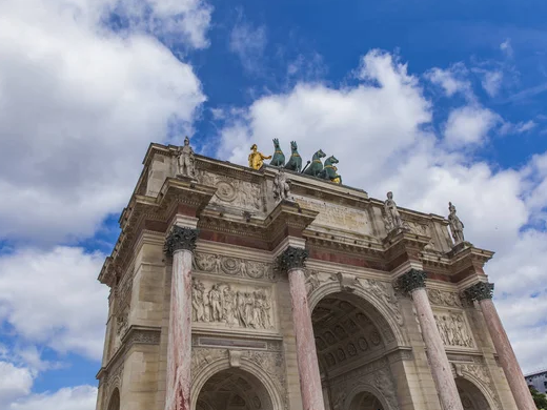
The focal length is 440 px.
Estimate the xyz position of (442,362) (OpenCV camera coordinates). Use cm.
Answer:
(704, 656, 1832)

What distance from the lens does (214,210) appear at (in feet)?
59.7

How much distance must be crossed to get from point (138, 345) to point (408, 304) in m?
12.7

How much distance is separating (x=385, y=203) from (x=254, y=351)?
37.8 feet

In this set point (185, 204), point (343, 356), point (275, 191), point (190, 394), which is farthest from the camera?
point (343, 356)

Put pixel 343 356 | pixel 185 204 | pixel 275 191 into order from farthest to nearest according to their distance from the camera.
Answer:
pixel 343 356 > pixel 275 191 > pixel 185 204

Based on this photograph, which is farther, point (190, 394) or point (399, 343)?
point (399, 343)

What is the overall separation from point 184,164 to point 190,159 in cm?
63

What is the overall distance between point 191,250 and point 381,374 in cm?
1103

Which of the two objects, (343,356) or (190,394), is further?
(343,356)

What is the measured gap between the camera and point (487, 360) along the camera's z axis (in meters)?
22.0

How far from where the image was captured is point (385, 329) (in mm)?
20237

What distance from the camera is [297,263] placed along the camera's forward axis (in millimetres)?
17285

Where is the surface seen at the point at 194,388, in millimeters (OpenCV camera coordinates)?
(-2599, 6002, 14238)

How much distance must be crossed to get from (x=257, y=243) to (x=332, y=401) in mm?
10463

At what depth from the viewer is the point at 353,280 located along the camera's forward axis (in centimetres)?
2007

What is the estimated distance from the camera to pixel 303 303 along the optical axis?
53.8 ft

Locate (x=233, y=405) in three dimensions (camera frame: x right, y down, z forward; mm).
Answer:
(-1782, 8804, 19151)

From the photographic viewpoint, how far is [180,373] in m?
13.0

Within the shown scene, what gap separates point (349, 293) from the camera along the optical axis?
20.0 meters

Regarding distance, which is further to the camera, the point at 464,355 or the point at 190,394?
the point at 464,355

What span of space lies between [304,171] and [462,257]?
1003cm

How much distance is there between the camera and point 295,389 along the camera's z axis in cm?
1554
